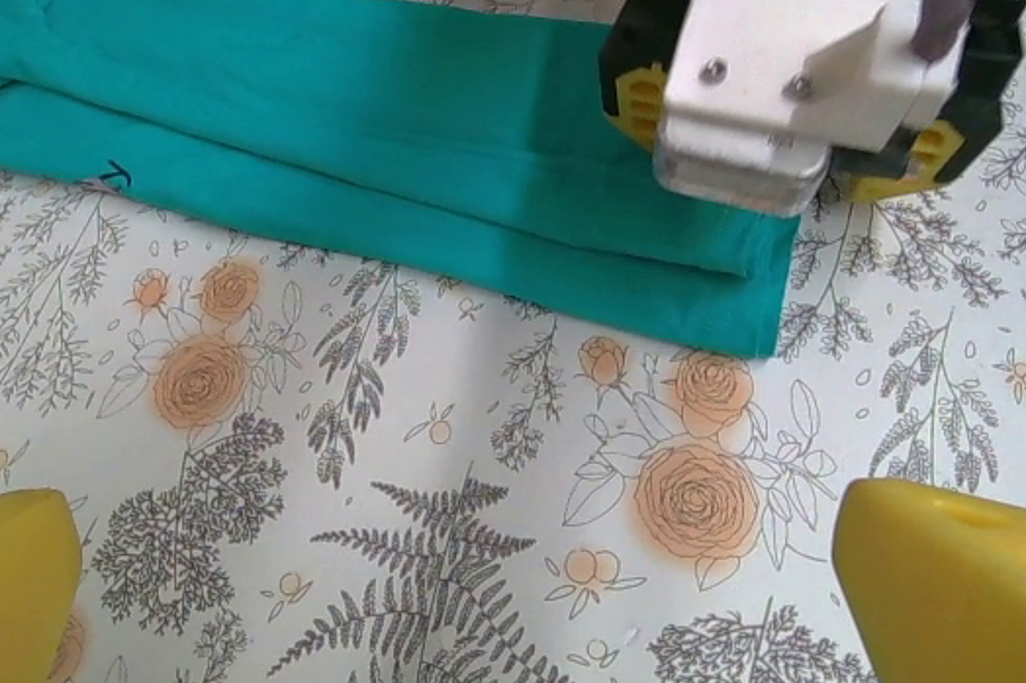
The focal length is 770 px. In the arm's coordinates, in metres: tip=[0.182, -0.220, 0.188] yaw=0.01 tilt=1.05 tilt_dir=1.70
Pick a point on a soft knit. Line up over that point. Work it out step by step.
Soft knit: pixel (296, 124)
Spot straight below the gripper: (569, 656)
Offset right in the image: about -0.106 m
Offset up in the image: about 0.224 m
Image right, in the arm's axes = (cos(yaw), sin(yaw)) = (cos(0.01), sin(0.01)) = (1.000, 0.010)
Image up, in the arm's axes = (-sin(yaw), cos(yaw)) = (-0.010, 1.000)
Move = offset right * image right + offset up * image up = -0.106 * (1.000, 0.010) + 0.224 * (-0.010, 1.000) = (-0.108, 0.223) m
Target = tip + move = (0.182, -0.220) + (-0.108, 0.223) = (0.074, 0.003) m
Distance to move = sqrt((-0.108)^2 + 0.223^2) = 0.248 m
Lined up before the move (within 0.02 m)? 0.248 >= 0.02, so no
